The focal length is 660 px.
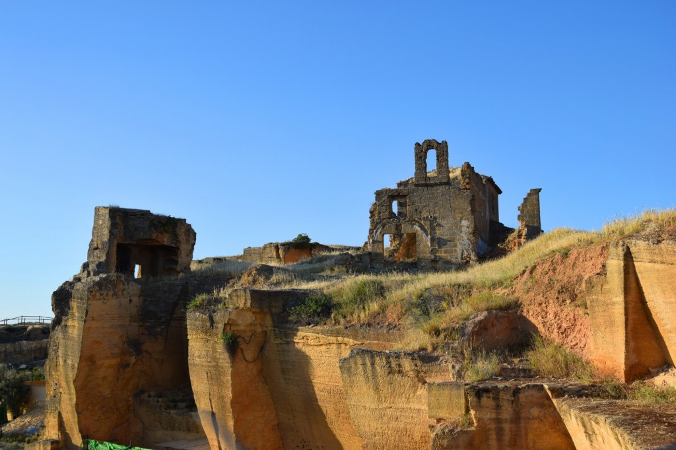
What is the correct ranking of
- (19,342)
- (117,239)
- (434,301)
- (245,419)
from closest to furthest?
(434,301) → (245,419) → (117,239) → (19,342)

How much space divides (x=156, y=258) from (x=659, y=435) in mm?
18688

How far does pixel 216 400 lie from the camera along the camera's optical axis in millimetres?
12242

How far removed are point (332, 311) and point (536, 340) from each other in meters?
4.02

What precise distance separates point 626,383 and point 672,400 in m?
0.80

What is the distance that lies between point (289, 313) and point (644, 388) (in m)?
6.77

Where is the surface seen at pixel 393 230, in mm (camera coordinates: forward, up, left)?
(25062, -213, -2088)

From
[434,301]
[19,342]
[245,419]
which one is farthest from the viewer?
[19,342]

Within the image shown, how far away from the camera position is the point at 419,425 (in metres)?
8.37

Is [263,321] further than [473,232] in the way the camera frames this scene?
No

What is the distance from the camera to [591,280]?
7.67m

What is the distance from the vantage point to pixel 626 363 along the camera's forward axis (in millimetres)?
7020

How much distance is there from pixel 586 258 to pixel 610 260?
3.35 ft

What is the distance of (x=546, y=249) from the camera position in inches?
419

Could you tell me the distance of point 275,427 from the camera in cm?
1220

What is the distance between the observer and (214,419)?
12.3 meters

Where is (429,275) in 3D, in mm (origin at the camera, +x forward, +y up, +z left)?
(13766, -1051, -1902)

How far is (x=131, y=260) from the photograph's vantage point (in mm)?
21000

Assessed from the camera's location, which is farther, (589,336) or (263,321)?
(263,321)

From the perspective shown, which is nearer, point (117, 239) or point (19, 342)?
point (117, 239)

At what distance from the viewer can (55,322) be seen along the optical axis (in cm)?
1683

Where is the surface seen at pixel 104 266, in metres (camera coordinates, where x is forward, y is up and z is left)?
(18.62, -1.18, 6.57)

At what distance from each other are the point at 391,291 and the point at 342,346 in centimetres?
140
